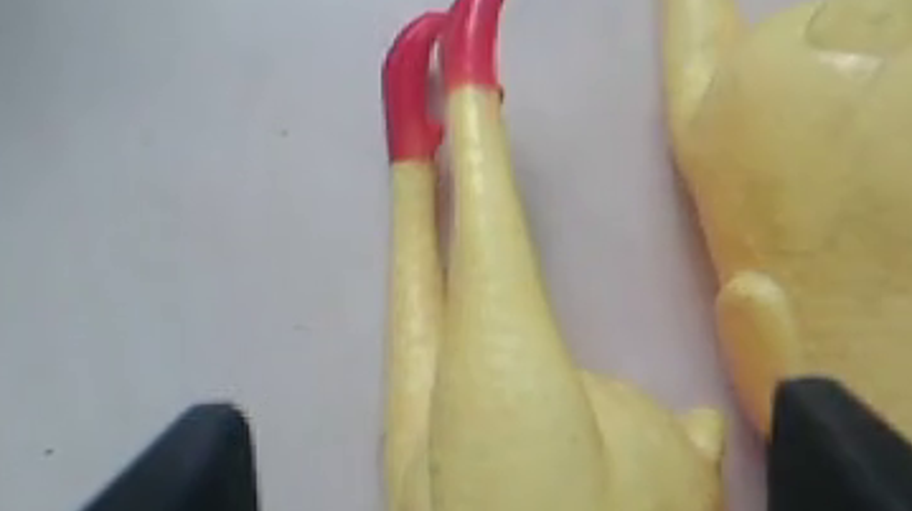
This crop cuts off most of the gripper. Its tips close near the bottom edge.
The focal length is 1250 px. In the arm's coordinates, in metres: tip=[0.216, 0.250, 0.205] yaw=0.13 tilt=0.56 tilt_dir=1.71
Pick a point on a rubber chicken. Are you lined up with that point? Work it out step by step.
Rubber chicken: pixel (842, 130)
Spot straight below the gripper: (499, 447)
Offset right in the image ≈ 0.079 m
Offset up in the image ≈ 0.070 m
Image right, in the arm's axes = (cos(yaw), sin(yaw)) = (cos(0.13), sin(0.13)) = (0.992, 0.130)
Image up, in the arm's axes = (-sin(yaw), cos(yaw)) = (-0.130, 0.992)
Move = offset right · image right + offset up · image up = 0.079 · (0.992, 0.130) + 0.070 · (-0.130, 0.992) = (0.069, 0.080) m
Target = tip + move = (0.216, 0.250) + (0.069, 0.080) = (0.285, 0.330) m
Distance to move = √(0.069² + 0.080²) = 0.106 m
Lined up (within 0.02 m)? 0.106 ≥ 0.02, so no
